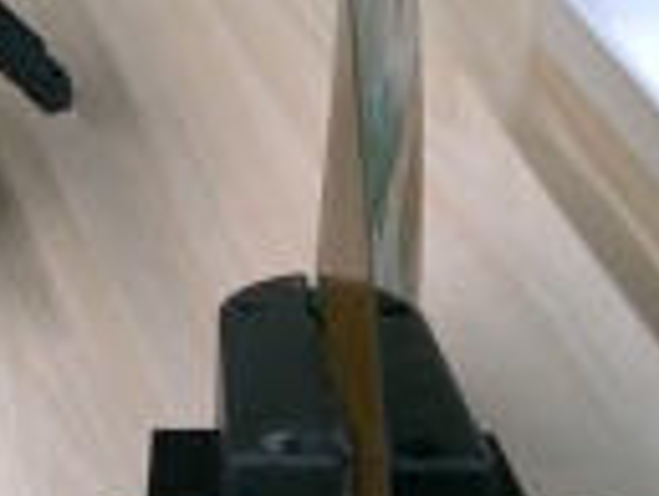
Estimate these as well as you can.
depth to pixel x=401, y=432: 8cm
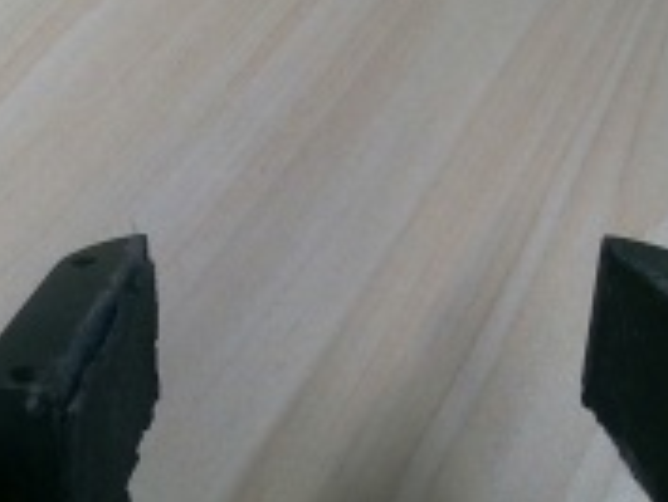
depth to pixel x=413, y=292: 15cm
